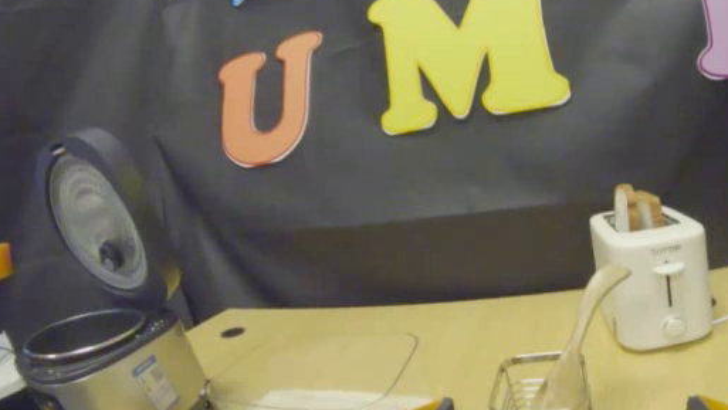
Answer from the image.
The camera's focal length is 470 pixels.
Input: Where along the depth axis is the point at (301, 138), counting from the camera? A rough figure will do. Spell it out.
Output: nine hundred seventy-six millimetres
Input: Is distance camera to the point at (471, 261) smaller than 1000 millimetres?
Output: yes
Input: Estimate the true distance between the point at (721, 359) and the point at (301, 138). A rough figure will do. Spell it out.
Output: eight hundred sixty-seven millimetres
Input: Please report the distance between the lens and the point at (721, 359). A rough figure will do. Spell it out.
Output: three hundred seventy-three millimetres
